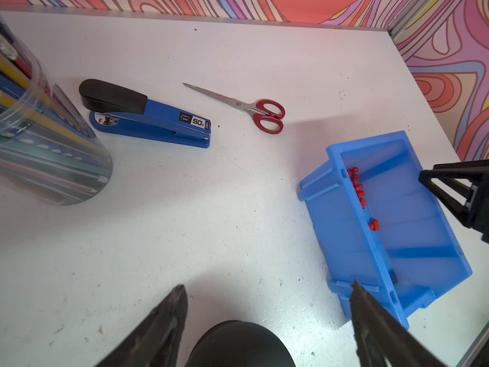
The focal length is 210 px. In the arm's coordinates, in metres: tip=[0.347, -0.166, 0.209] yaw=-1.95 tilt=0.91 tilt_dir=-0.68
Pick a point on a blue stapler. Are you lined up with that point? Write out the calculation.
Blue stapler: at (123, 113)
Where the gripper would land if lowered vertically: (212, 279)
Error right in the image ≈ -0.129 m
Error up in the image ≈ 0.177 m
Image right, in the arm's axes = (cos(yaw), sin(yaw)) = (cos(-1.95), sin(-1.95)) = (-0.370, -0.929)
Image up, in the arm's axes = (-sin(yaw), cos(yaw)) = (0.929, -0.370)
Move = error right × image right + error up × image up = -0.129 × (-0.370, -0.929) + 0.177 × (0.929, -0.370) = (0.212, 0.054) m
Target = tip + move = (0.347, -0.166) + (0.212, 0.054) = (0.559, -0.112) m
Length of the move = √(0.212² + 0.054²) = 0.219 m
Lined up (within 0.02 m)? 0.219 ≥ 0.02, so no
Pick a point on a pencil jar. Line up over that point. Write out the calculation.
Pencil jar: at (38, 149)
Where the gripper would land if lowered vertically: (212, 279)
Error right in the image ≈ -0.153 m
Error up in the image ≈ 0.091 m
Image right, in the arm's axes = (cos(yaw), sin(yaw)) = (cos(-1.95), sin(-1.95)) = (-0.370, -0.929)
Image up, in the arm's axes = (-sin(yaw), cos(yaw)) = (0.929, -0.370)
Move = error right × image right + error up × image up = -0.153 × (-0.370, -0.929) + 0.091 × (0.929, -0.370) = (0.141, 0.108) m
Target = tip + move = (0.347, -0.166) + (0.141, 0.108) = (0.488, -0.058) m
Length of the move = √(0.141² + 0.108²) = 0.178 m
Already lined up (within 0.02 m)? 0.178 ≥ 0.02, so no
